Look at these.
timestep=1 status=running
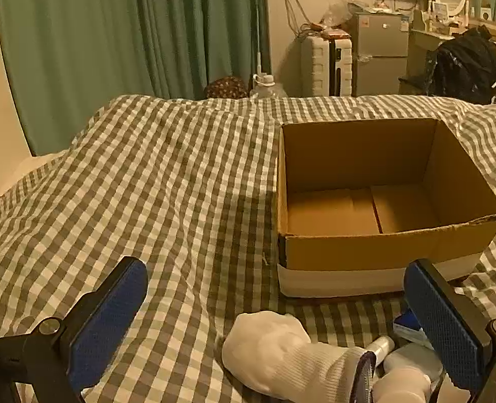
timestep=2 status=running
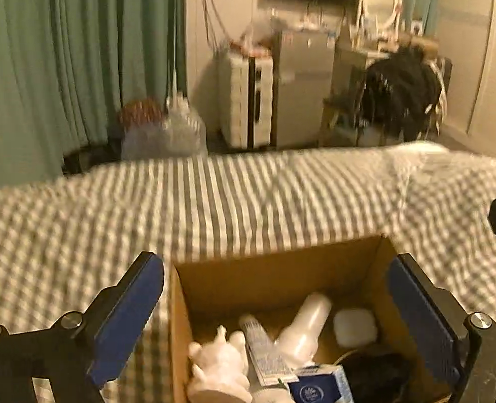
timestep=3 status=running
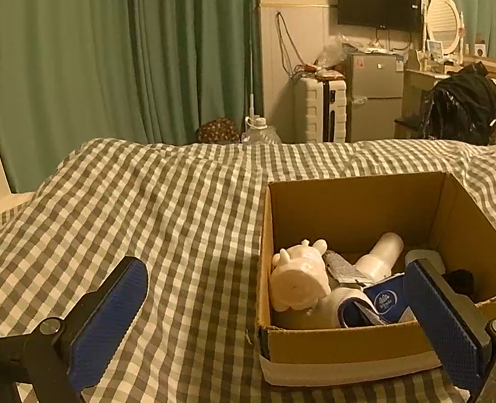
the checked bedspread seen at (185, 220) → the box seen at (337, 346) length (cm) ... 25.7
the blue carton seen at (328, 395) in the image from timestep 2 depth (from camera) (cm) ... 21.8
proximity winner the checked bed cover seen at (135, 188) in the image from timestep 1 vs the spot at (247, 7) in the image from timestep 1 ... checked bed cover seen at (135, 188) in the image from timestep 1
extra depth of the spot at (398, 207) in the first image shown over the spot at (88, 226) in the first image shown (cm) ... 11.4
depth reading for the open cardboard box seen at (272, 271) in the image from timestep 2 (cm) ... 30.0
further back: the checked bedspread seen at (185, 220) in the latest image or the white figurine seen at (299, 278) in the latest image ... checked bedspread
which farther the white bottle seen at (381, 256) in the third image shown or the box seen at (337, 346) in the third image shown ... white bottle
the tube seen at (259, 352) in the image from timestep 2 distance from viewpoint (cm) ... 26.4
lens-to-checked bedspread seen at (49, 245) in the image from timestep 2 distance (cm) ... 30.9
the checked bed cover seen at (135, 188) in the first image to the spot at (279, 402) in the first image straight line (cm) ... 25.6
